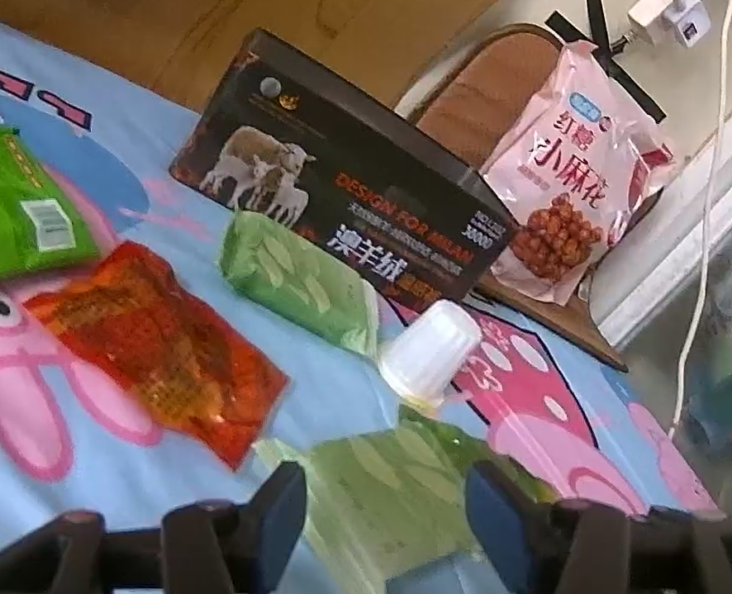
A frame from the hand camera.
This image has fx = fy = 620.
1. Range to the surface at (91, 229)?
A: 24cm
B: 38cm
A
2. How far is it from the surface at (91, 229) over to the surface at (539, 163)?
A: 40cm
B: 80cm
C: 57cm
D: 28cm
A
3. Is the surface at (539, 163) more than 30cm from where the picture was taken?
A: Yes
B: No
A
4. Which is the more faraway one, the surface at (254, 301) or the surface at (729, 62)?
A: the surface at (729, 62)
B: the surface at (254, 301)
A
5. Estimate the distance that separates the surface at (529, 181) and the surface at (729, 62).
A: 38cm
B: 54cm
A
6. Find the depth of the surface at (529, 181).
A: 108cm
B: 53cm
B
